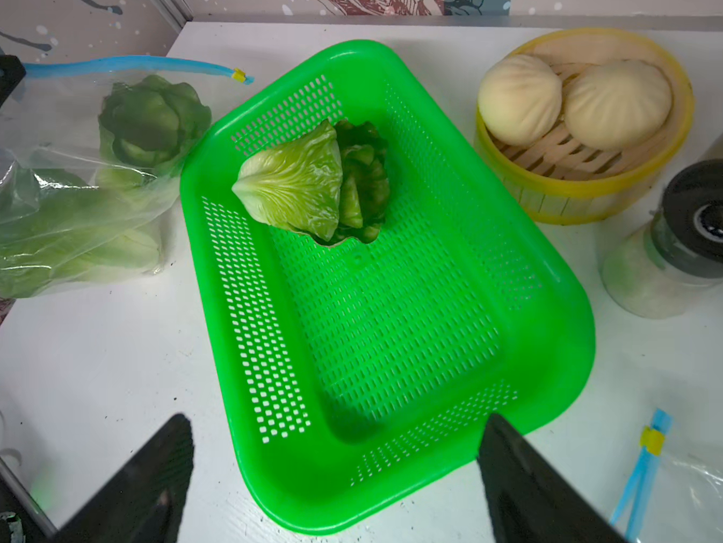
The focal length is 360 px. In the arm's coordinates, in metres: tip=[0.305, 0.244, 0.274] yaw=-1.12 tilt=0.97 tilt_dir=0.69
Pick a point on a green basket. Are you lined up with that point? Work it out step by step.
Green basket: at (318, 515)
Spot straight below the gripper: (426, 426)
Error right in the picture ≈ -0.069 m
Error up in the picture ≈ -0.050 m
Picture right, in the arm's axes = (cos(yaw), sin(yaw)) = (cos(-1.12), sin(-1.12)) = (0.436, -0.900)
Picture up, in the arm's axes = (-sin(yaw), cos(yaw)) = (0.900, 0.436)
Move = error right · picture right + error up · picture up = -0.069 · (0.436, -0.900) + (-0.050) · (0.900, 0.436) = (-0.075, 0.040) m
New position = tip + move = (0.305, 0.244) + (-0.075, 0.040) = (0.230, 0.284) m
Distance to move = √((-0.075)² + 0.040²) = 0.085 m
Lined up (within 0.02 m)? 0.085 ≥ 0.02, so no
